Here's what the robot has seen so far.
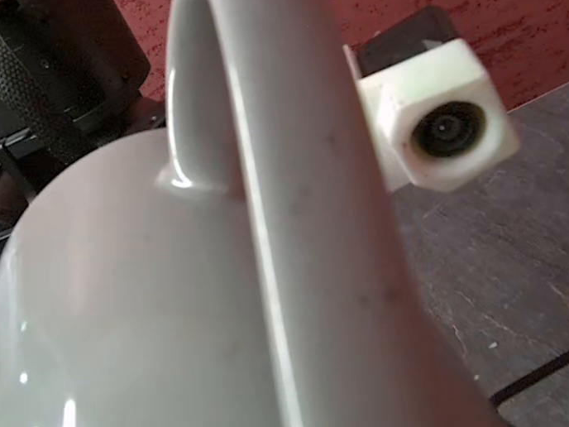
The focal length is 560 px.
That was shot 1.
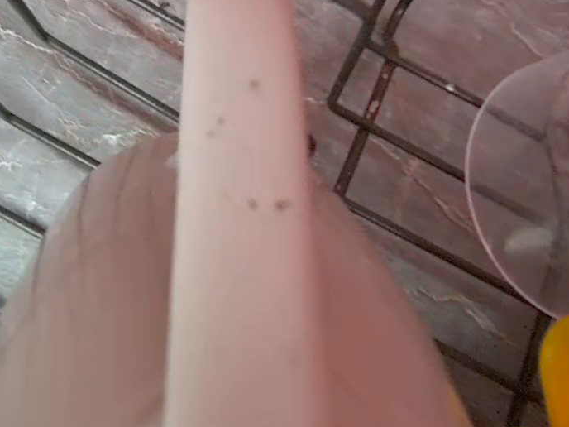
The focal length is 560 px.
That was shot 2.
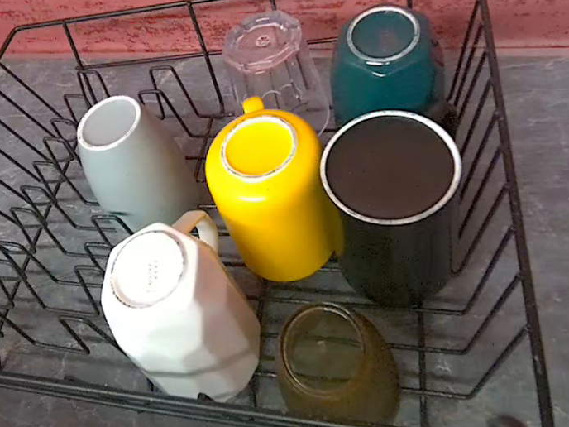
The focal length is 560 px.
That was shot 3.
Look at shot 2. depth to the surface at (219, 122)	6.6 cm
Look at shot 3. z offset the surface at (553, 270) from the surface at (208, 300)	10.2 cm
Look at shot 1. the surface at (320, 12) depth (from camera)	6.8 cm
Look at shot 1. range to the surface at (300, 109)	6.1 cm
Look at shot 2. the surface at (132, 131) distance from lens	19.2 cm
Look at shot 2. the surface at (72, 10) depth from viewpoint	18.9 cm
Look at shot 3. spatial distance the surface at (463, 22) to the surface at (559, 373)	30.5 cm
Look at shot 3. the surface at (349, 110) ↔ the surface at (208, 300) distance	16.4 cm
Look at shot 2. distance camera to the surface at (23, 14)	18.2 cm
